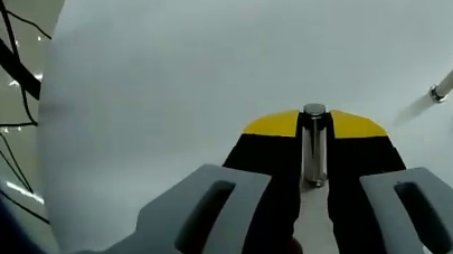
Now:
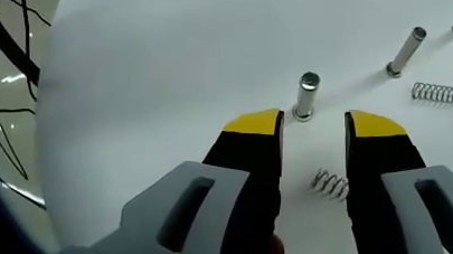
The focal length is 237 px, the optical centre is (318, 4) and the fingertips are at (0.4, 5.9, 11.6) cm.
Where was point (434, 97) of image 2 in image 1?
out of view
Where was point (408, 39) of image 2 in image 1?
out of view
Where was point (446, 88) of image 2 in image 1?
out of view
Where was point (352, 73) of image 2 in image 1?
[390, 97]
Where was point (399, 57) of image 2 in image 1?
[446, 82]
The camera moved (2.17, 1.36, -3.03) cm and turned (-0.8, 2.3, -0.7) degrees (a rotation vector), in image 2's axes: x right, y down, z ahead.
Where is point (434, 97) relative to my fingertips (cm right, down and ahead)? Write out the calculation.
In image 1: out of view, so can't triangulate
Depth ≈ 19.1 cm
Right of the camera ≈ 10.9 cm
Down from the camera ≈ 8.8 cm
From the fingertips = (right, down, depth) − fingertips = (10.9, 8.8, 19.1) − (0.4, 5.9, 11.6) = (10.5, 2.9, 7.5) cm
Between the fingers? no
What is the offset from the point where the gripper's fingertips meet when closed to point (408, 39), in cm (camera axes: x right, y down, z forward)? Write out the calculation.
In image 1: out of view, so can't triangulate
Depth ≈ 17.4 cm
Right of the camera ≈ 7.0 cm
Down from the camera ≈ 2.7 cm
From the fingertips = (right, down, depth) − fingertips = (7.0, 2.7, 17.4) − (0.4, 5.9, 11.6) = (6.6, -3.2, 5.8) cm
Between the fingers? no
